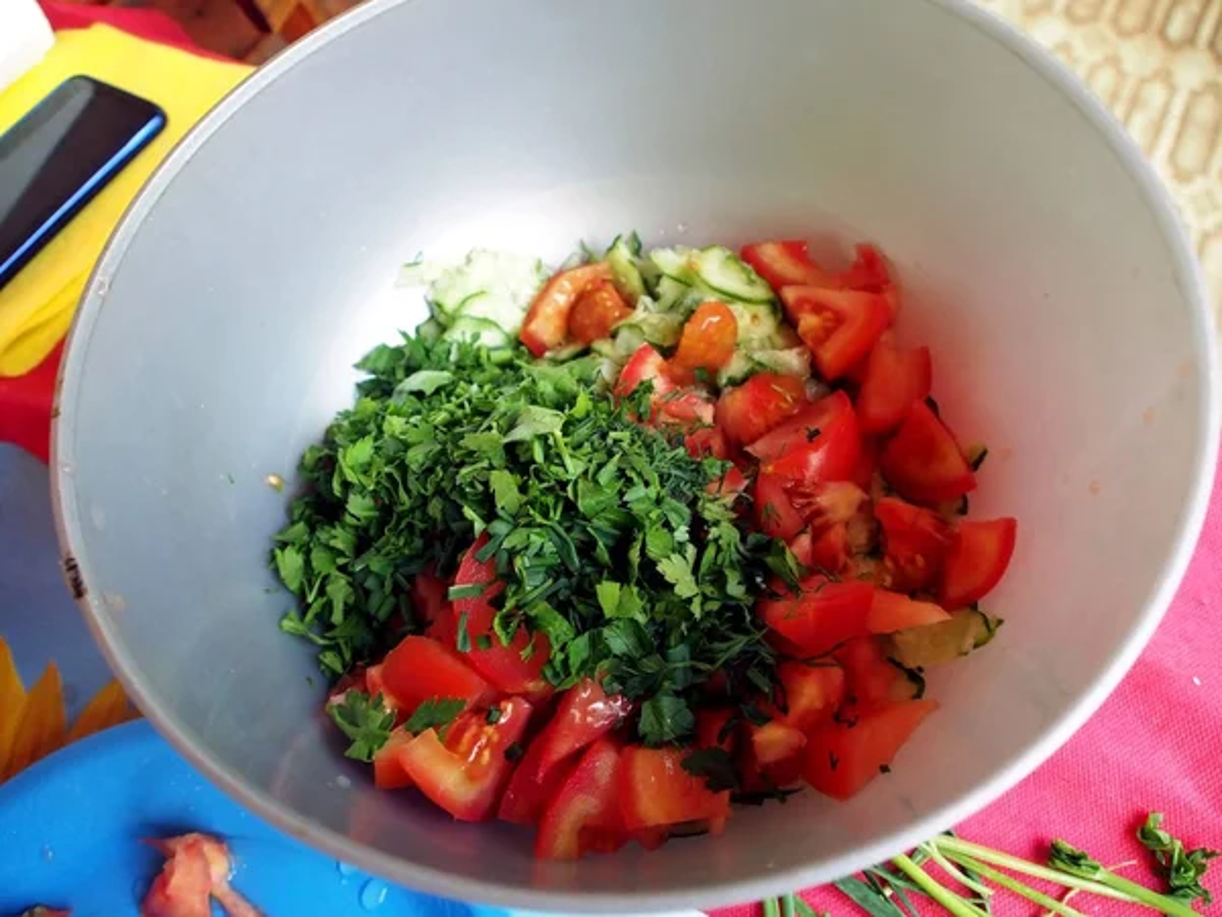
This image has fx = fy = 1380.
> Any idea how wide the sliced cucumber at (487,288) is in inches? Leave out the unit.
1.6
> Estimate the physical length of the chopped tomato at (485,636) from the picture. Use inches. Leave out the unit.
1.7
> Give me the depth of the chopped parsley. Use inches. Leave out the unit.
15.2
